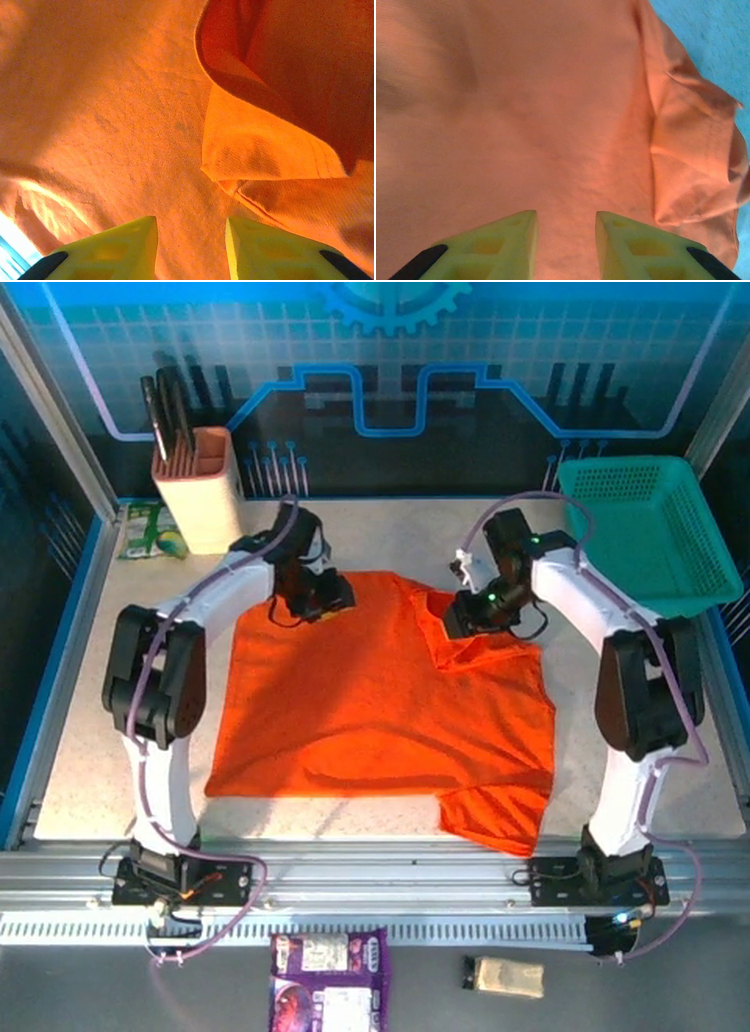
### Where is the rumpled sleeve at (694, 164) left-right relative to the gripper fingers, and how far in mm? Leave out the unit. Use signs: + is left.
-112

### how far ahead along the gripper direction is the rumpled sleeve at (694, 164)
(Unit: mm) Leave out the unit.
101

